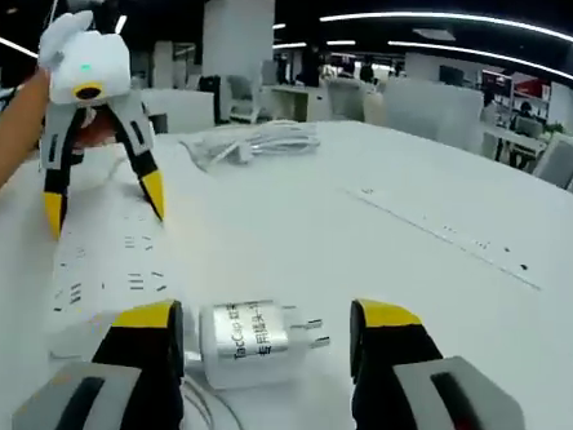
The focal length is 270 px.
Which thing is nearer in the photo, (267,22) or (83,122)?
(83,122)

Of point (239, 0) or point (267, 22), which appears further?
point (267, 22)

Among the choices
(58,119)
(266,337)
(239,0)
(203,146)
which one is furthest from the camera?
(239,0)

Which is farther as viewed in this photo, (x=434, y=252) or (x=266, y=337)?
(x=434, y=252)

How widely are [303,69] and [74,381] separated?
525.3cm

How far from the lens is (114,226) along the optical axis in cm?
18.8

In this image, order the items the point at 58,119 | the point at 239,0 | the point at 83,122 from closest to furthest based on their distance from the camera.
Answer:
the point at 58,119
the point at 83,122
the point at 239,0

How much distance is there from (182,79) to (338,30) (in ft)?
10.679

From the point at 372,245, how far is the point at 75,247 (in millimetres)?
249

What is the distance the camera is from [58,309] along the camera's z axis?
10.8cm

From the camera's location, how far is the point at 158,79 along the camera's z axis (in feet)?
14.425

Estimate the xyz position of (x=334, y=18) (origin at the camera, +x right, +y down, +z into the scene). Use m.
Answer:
(1.006, -3.687, 4.151)

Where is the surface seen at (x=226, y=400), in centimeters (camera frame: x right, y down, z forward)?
(-2.7, 9.2, 10.8)

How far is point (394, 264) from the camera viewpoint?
8.55 inches

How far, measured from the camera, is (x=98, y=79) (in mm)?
156

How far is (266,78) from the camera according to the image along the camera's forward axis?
3.381 meters

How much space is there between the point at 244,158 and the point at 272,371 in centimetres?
36.3

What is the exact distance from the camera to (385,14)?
139.46 inches

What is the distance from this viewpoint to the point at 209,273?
0.196 metres

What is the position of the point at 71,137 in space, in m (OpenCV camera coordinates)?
(-0.205, -0.070, 0.193)

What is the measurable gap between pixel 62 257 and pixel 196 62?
532.8cm

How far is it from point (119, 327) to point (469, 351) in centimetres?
18.9

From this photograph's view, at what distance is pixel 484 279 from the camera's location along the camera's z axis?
192 mm
